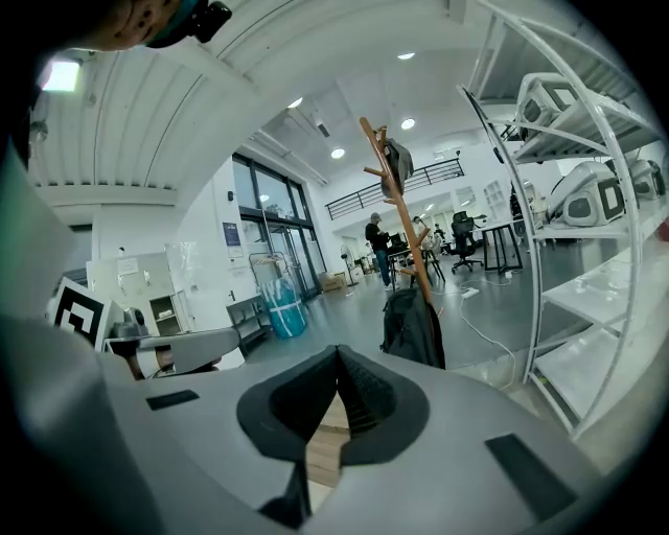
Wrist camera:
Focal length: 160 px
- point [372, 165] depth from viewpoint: 5757 mm
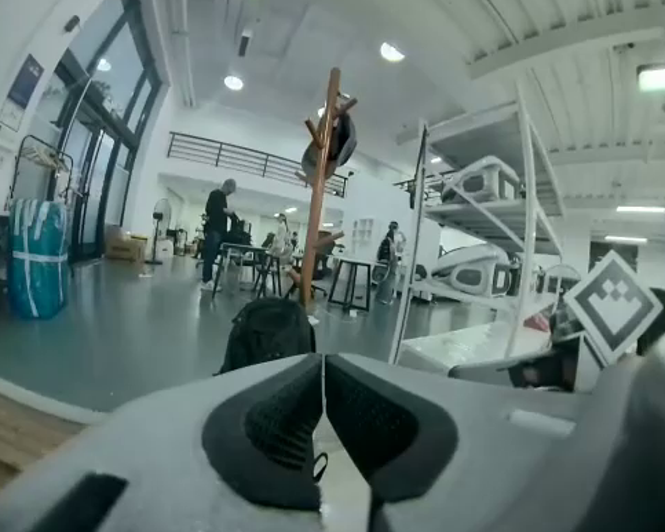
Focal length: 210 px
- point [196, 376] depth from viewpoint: 1050 mm
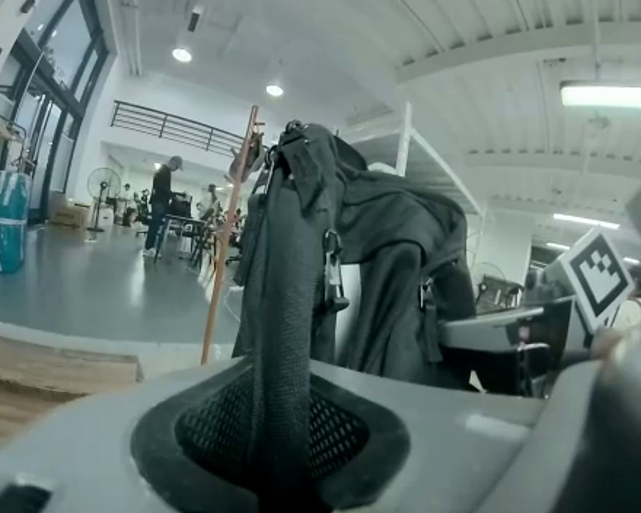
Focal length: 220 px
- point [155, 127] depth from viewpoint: 4355 mm
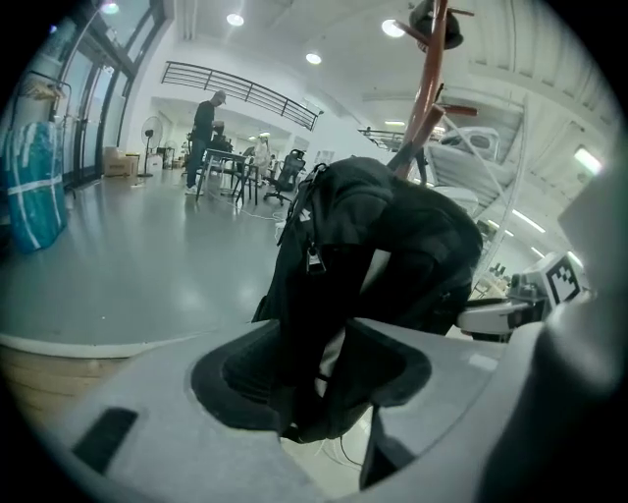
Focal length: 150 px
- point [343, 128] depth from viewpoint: 4362 mm
